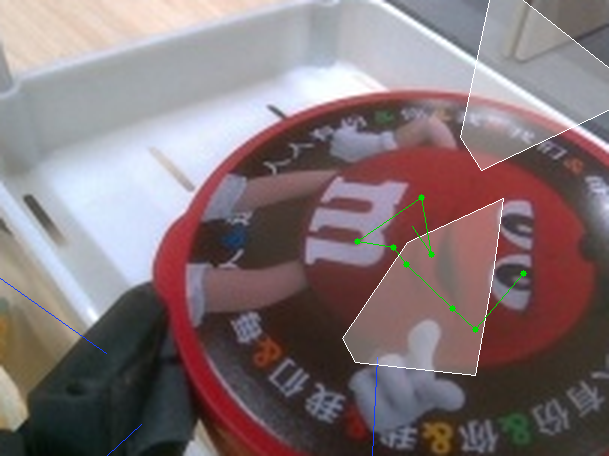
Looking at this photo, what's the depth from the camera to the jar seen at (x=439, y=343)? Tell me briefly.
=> I'd estimate 75 mm.
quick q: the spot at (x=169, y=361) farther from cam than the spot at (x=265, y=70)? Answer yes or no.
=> no
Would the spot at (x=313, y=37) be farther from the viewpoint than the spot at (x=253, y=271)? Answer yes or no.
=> yes
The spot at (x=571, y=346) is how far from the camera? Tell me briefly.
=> The spot at (x=571, y=346) sits about 74 mm away.
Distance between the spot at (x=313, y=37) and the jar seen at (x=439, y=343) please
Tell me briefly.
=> 294 mm or so.
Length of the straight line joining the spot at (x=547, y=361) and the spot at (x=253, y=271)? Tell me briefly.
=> About 38 mm apart.
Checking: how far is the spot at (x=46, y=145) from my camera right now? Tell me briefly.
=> I'd say 283 mm.
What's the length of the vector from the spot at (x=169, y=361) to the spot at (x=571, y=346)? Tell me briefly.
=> Estimated: 49 mm.
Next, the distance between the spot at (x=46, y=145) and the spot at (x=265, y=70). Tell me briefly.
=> Close to 114 mm.
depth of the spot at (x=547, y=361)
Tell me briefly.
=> About 73 mm from the camera.
